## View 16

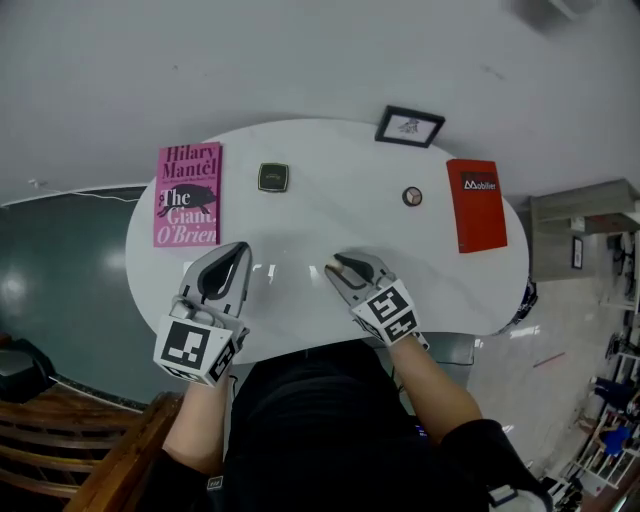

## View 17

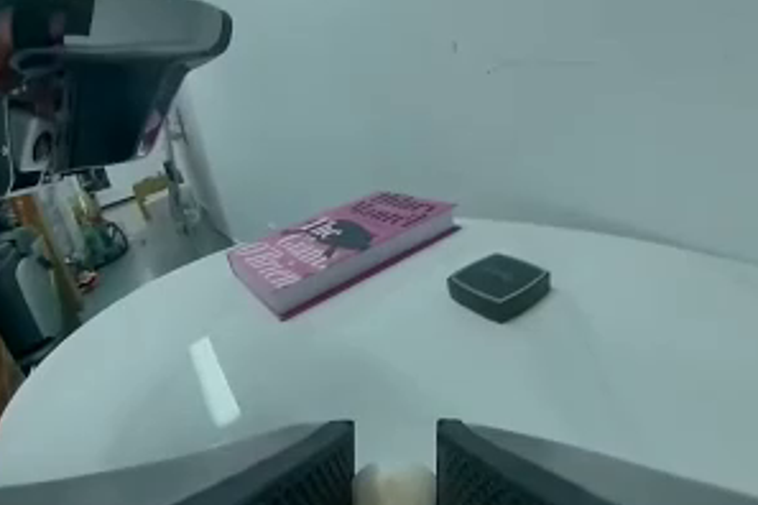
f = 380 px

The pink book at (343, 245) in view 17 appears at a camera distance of 404 mm.
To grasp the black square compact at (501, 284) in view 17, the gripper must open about 70 mm.
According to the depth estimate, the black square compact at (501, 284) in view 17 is 301 mm from the camera.
